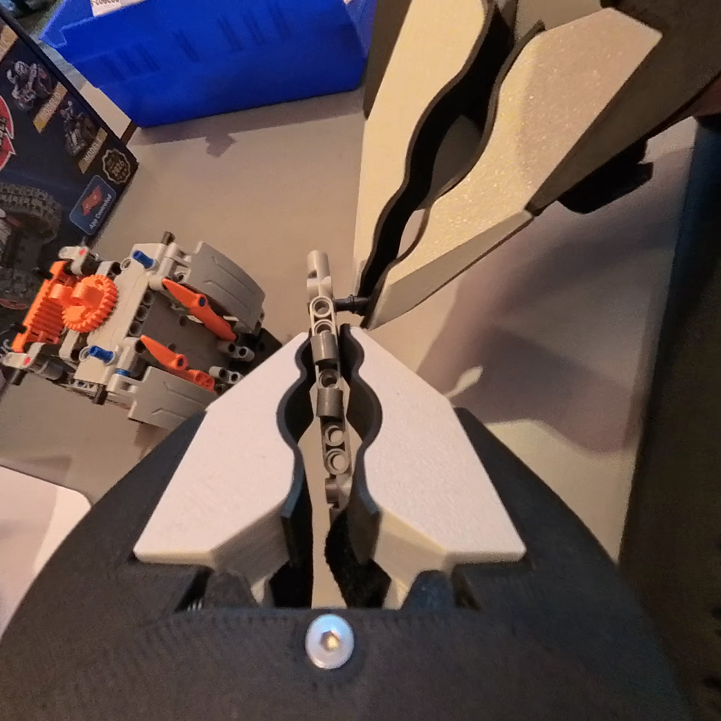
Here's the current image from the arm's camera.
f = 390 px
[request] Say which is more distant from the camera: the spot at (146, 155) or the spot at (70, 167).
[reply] spot at (146, 155)
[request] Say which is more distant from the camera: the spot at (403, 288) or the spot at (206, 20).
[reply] spot at (206, 20)
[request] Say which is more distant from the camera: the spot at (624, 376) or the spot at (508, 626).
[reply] spot at (624, 376)
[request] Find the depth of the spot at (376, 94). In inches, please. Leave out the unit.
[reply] 4.8
